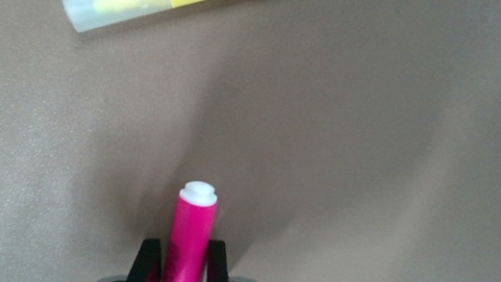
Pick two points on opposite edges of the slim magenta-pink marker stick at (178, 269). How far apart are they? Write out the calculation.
Actual size ≈ 1.5 cm
Opposite edges: (165, 267), (201, 275)
Apparent size = √((201 - 165)² + (275 - 267)²) = 37 px
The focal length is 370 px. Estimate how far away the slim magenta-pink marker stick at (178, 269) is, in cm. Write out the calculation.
Depth = focal length · actual size / apparent size = 370 · 1.5 / 37 = 15.0 cm
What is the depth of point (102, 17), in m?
0.13
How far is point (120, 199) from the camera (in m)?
0.15
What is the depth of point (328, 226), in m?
0.16
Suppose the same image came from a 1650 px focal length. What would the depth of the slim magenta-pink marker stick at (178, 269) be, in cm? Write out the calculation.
Depth = focal length · actual size / apparent size = 1650 · 1.5 / 37 = 66.9 cm
